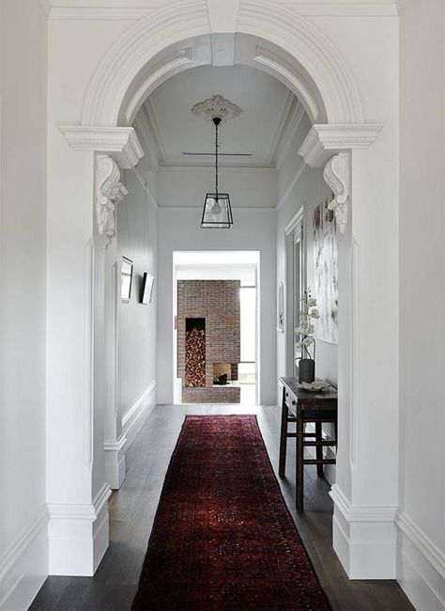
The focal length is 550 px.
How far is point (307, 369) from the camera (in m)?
4.160
